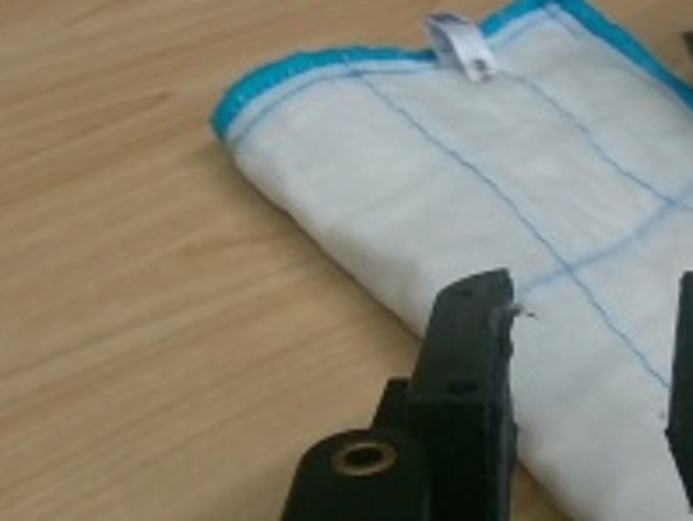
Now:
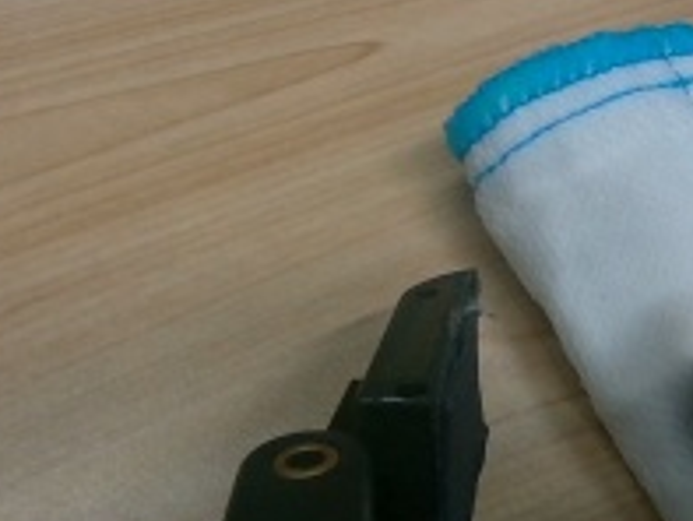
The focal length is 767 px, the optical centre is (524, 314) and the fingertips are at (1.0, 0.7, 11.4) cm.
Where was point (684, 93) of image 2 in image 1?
[358, 78]
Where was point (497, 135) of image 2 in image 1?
[240, 116]
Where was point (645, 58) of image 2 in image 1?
[328, 63]
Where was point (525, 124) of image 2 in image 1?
[257, 107]
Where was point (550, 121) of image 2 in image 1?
[272, 102]
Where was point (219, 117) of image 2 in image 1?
[66, 146]
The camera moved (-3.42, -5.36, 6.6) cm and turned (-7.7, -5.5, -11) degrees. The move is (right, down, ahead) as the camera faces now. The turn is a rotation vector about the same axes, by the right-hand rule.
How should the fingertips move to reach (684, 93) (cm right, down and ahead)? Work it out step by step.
Match in image 1: (358, 78)
Lens distortion: small
Without the rotation = (358, 78) rotated by (7.7, 5.5, 11) degrees = (486, -58)
Parallax in x = 486 - 684 = -198 px
Pixels from centre = 486 - 524 = -38 px
Depth = (focal length * move right - pixels from centre * move ahead) / parallax = (767 * (-3.42) - (-38) * 6.6) / (-198) = (-2623.14 - (-250.8)) / (-198) = -2372.34 / (-198) = 12.0 cm
Right of the camera = (x - centre x) * depth / focal length = (684 - 524) * 12.0 / 767 = 2.5 cm
Down from the camera = (y - centre y) * depth / focal length = (93 - 314) * 12.0 / 767 = -3.5 cm
From the fingertips = (right, down, depth) - fingertips = (2.5, -3.5, 12.0) - (1.0, 0.7, 11.4) = (1.5, -4.2, 0.6) cm
Between the fingers? no
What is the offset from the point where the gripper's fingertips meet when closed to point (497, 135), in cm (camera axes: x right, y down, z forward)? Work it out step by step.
Match in image 1: (240, 116)
Lens distortion: small
Without the rotation = (240, 116) rotated by (7.7, 5.5, 11) degrees = (362, -36)
Parallax in y = -36 - 135 = -171 px
Pixels from centre = -36 - 314 = -350 px
Depth = (focal length * move down - pixels from centre * move ahead) / parallax = (767 * (-5.36) - (-350) * 6.6) / (-171) = (-4111.12 - (-2310)) / (-171) = -1801.12 / (-171) = 10.5 cm
Right of the camera = (x - centre x) * depth / focal length = (497 - 524) * 10.5 / 767 = -0.4 cm
Down from the camera = (y - centre y) * depth / focal length = (135 - 314) * 10.5 / 767 = -2.5 cm
From the fingertips = (right, down, depth) - fingertips = (-0.4, -2.5, 10.5) - (1.0, 0.7, 11.4) = (-1.4, -3.2, -0.9) cm
Between the fingers? no
